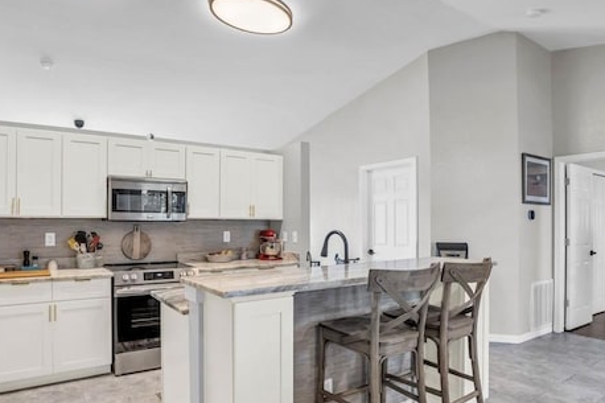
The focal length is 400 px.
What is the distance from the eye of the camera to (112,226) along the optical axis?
3.87m

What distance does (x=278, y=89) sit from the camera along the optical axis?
5.48 meters

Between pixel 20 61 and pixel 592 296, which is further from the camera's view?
pixel 592 296

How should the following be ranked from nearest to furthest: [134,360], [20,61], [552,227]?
[134,360], [20,61], [552,227]

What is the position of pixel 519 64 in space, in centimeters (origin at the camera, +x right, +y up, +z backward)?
(234, 147, -453)

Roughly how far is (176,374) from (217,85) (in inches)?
152

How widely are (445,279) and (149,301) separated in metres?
2.56

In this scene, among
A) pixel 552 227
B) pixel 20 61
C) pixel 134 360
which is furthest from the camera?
pixel 552 227

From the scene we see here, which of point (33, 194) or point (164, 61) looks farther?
point (164, 61)

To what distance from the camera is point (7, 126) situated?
3.25m

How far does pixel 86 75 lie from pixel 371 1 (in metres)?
3.19

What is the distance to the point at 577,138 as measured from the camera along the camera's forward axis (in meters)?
4.81

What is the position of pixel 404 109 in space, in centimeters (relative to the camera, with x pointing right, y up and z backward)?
(131, 118, -530)

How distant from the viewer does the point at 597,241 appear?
18.6ft

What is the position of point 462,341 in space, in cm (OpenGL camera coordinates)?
(104, -92, -260)

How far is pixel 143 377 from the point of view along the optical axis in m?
3.25

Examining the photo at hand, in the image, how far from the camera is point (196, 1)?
343 centimetres

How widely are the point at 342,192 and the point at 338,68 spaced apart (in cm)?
190

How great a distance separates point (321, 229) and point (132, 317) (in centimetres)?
372

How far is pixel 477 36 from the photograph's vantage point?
4.63m

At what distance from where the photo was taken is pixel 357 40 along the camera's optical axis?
4.46 metres

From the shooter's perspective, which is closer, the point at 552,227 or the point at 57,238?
the point at 57,238

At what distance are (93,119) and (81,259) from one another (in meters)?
2.89
